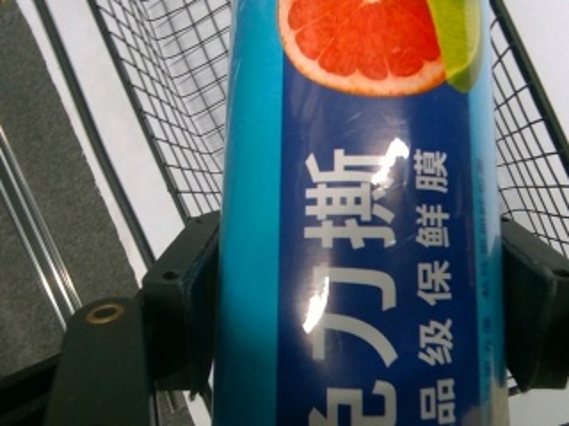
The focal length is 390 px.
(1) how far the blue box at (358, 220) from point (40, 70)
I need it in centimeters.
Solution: It's about 114.4 centimeters.
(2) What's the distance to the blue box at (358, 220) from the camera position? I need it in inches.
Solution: The depth is 2.4 inches.
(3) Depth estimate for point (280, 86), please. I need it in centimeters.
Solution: It's roughly 6.8 centimeters from the lens.
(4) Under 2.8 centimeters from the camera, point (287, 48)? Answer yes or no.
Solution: No.
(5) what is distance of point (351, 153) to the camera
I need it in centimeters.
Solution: Looks like 6.3 centimeters.
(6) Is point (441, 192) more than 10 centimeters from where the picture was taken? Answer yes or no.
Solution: No.
